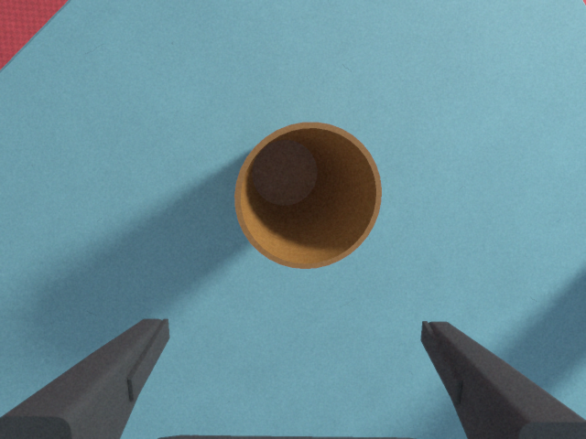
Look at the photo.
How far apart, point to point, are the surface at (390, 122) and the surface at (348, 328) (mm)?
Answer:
169 mm.
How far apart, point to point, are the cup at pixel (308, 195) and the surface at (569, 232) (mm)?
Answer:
231 mm.
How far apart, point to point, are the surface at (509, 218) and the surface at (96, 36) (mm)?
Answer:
334 mm.
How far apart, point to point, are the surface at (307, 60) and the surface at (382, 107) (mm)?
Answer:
64 mm.
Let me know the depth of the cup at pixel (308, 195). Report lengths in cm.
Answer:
31.3 cm.
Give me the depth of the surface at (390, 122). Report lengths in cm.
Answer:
31.4 cm.
